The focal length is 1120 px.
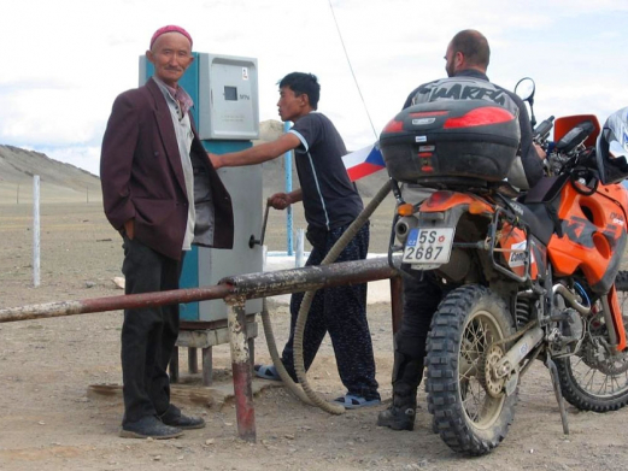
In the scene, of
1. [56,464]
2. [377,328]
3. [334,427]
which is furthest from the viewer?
[377,328]

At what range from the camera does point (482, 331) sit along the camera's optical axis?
511 cm

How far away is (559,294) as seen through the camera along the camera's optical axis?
217 inches

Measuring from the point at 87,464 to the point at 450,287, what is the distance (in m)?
1.87

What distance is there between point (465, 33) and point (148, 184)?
1.72 meters

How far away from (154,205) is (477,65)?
1.72m

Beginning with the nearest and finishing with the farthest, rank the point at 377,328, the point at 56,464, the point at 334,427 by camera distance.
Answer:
the point at 56,464 < the point at 334,427 < the point at 377,328

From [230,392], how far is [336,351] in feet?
2.14

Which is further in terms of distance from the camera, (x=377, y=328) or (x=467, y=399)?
(x=377, y=328)

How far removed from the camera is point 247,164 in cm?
615

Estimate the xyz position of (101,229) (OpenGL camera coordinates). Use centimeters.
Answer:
(-542, 15, -2874)

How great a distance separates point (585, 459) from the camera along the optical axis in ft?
16.1

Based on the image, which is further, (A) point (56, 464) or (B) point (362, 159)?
(B) point (362, 159)

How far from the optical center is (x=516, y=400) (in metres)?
5.22

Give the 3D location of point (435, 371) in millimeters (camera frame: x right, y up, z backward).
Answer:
(517, -578, -4756)

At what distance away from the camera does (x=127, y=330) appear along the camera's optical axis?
546cm

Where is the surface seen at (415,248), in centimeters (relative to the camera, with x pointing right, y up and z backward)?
(44, -6, -482)

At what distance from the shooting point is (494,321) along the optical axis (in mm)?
5103

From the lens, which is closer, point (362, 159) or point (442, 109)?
point (442, 109)

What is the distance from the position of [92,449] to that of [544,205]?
2.45 m

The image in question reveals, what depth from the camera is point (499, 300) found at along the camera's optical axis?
5.13 meters

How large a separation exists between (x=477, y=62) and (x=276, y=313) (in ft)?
16.2

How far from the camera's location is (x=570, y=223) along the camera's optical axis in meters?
5.57
